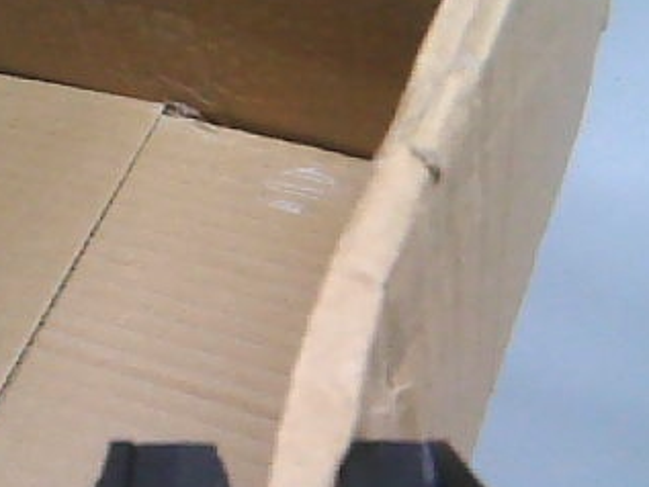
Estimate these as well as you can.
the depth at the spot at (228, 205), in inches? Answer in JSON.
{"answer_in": 14.2}

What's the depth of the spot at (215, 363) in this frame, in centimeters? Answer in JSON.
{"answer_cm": 32.4}

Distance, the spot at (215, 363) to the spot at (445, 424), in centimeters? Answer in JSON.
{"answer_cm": 14.5}

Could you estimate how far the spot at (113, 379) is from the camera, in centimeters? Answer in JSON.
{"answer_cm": 32.3}

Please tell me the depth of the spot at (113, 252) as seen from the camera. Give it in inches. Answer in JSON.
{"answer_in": 13.9}

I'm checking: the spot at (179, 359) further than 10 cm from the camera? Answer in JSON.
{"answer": true}

